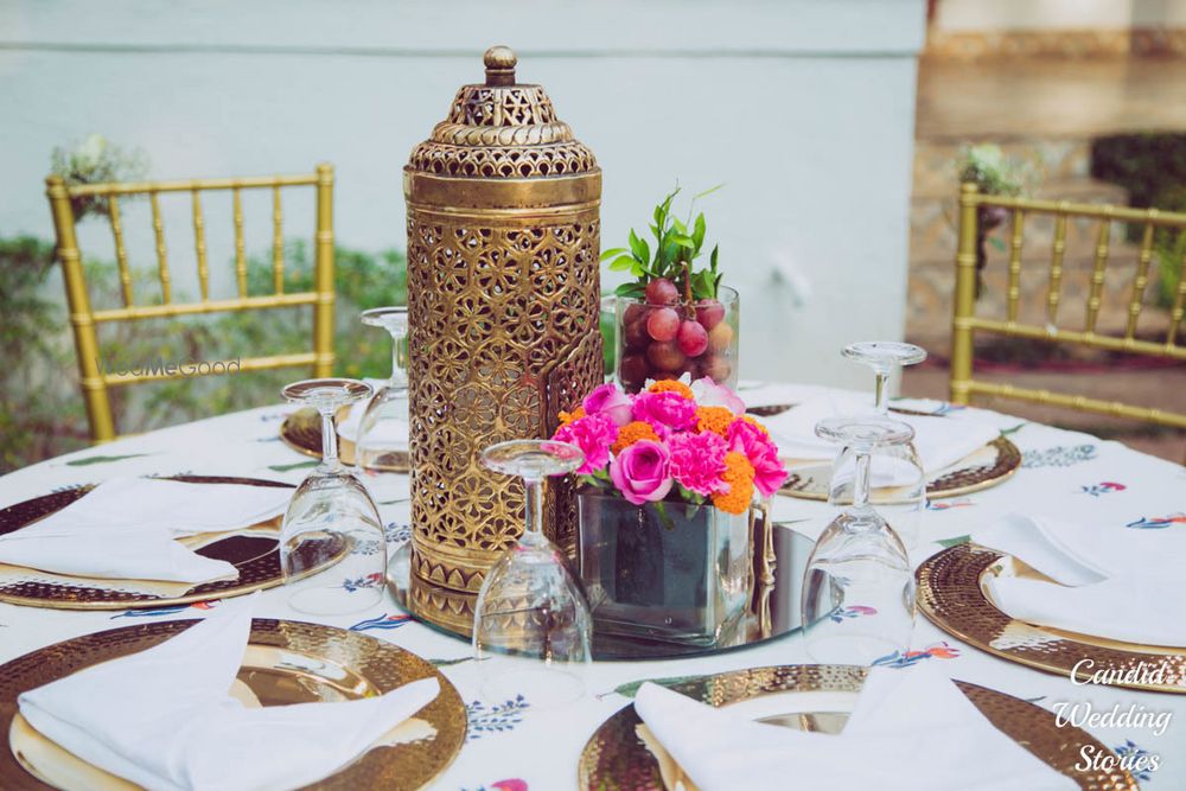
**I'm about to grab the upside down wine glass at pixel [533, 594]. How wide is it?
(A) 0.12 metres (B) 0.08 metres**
B

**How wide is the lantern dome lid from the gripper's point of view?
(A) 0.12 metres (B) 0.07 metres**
A

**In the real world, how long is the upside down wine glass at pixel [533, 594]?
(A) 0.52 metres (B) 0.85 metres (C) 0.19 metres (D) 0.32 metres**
C

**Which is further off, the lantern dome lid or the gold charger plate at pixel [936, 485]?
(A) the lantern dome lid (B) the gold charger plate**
B

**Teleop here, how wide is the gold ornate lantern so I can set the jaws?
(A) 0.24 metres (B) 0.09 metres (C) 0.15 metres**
C

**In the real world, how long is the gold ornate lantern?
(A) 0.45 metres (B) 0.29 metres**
A

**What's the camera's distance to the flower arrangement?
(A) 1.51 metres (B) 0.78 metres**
A

